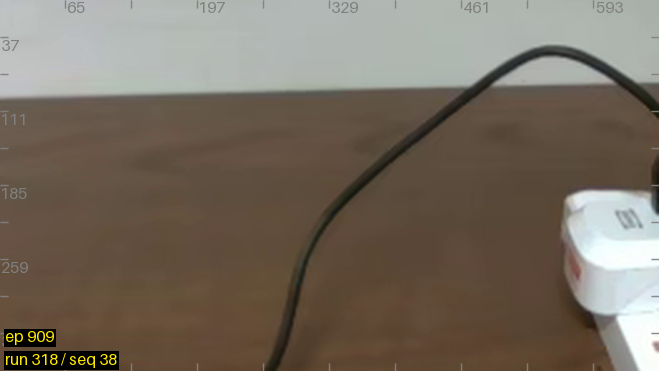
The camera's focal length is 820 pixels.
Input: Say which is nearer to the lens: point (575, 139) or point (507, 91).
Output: Point (575, 139)
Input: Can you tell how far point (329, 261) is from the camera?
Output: Approx. 0.419m
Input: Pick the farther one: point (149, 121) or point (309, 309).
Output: Point (149, 121)
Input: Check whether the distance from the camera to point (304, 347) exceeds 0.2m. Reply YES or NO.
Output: YES
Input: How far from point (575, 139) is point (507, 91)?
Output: Approx. 0.093m
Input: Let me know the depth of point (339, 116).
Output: Approx. 0.573m
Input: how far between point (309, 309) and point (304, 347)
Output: Approx. 0.027m
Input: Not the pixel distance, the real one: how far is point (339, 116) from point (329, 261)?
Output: Approx. 0.177m
